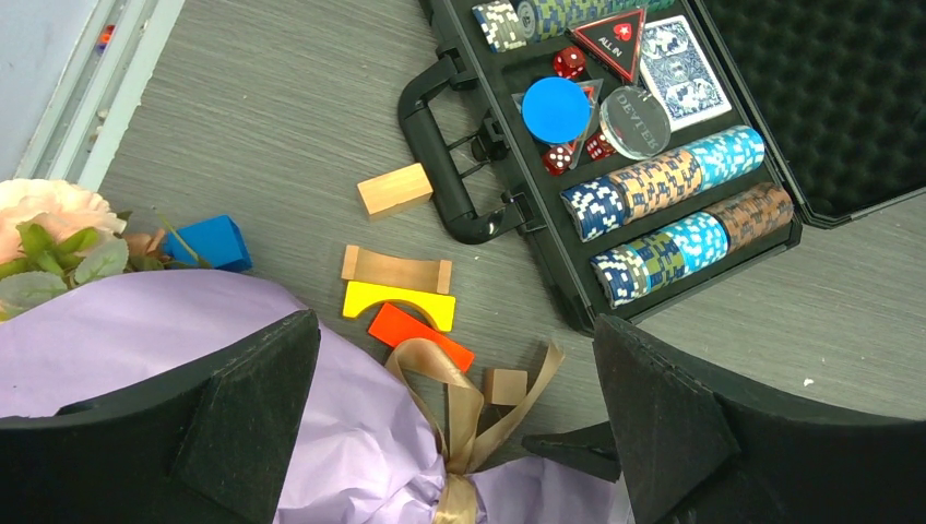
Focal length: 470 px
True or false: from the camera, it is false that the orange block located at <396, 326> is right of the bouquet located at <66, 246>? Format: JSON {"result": "false"}
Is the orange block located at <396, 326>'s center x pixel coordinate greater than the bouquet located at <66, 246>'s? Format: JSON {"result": "yes"}
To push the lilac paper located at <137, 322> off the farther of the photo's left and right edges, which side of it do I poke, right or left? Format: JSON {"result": "left"}
